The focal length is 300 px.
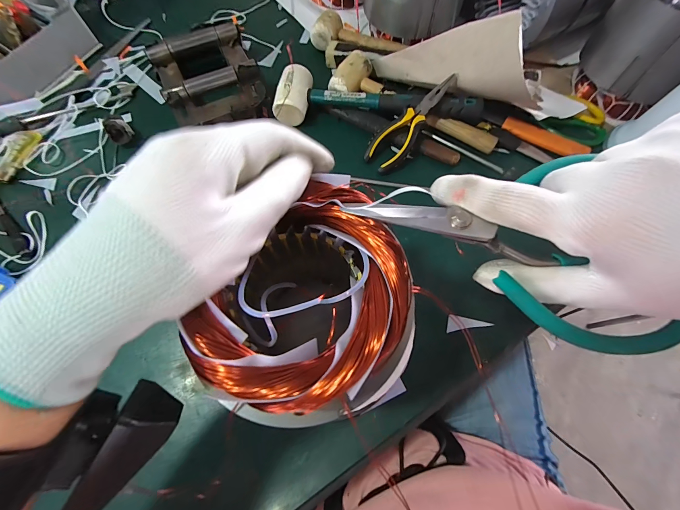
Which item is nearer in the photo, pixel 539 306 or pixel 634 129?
pixel 539 306

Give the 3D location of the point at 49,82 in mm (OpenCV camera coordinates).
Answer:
(-464, -275, 480)

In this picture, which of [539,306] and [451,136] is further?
[451,136]

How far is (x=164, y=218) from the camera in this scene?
12.5 centimetres

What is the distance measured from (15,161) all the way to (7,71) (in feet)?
0.459

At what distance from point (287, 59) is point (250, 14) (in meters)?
0.137

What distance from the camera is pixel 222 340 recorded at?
0.162m

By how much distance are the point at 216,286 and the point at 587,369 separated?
4.592ft

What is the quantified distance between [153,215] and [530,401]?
58.3 cm

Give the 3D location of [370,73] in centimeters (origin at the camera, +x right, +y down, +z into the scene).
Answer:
(4.7, -28.2, 46.8)

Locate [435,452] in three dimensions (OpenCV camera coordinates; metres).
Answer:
(0.124, 0.256, 0.389)

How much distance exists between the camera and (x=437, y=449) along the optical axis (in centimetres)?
39.2

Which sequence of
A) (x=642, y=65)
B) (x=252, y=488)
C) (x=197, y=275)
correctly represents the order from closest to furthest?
(x=197, y=275) < (x=252, y=488) < (x=642, y=65)

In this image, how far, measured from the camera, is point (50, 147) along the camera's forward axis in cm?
43.9

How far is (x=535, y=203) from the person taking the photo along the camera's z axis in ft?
0.453

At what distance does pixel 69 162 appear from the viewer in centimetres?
43.5

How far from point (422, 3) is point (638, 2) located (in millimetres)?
270

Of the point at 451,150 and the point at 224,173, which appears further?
the point at 451,150

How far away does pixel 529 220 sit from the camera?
5.54 inches

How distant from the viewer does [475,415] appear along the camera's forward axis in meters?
0.471

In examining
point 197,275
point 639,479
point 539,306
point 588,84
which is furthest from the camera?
point 639,479

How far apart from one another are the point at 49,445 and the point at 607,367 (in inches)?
59.28

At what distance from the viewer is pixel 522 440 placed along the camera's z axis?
446 millimetres
